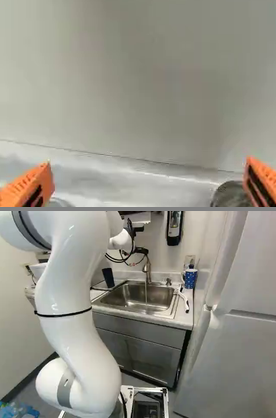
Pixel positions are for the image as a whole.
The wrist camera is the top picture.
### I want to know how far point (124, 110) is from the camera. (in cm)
About 34.6 cm.

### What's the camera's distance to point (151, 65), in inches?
About 11.5 in.

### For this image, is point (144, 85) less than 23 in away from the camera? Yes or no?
Yes.

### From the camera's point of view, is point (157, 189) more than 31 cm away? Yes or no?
Yes.

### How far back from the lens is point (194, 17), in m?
About 0.249 m.

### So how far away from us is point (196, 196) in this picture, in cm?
About 38.2 cm.

